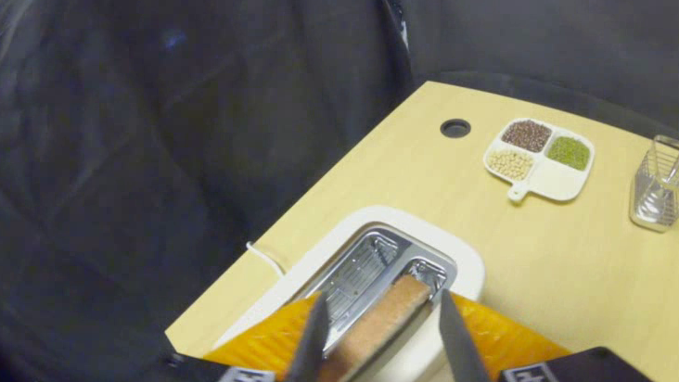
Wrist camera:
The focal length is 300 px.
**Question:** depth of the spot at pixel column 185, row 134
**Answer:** about 55.9 centimetres

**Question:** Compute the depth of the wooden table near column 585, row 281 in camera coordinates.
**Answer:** about 25.2 centimetres

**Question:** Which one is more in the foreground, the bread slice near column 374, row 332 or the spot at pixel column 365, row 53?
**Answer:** the bread slice near column 374, row 332

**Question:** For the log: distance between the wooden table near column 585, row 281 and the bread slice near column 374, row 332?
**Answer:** about 29.1 centimetres

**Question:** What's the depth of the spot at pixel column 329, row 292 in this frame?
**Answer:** about 20.3 centimetres

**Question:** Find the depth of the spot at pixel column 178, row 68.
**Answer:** about 49.7 centimetres

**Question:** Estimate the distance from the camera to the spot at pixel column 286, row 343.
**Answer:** about 10.0 centimetres

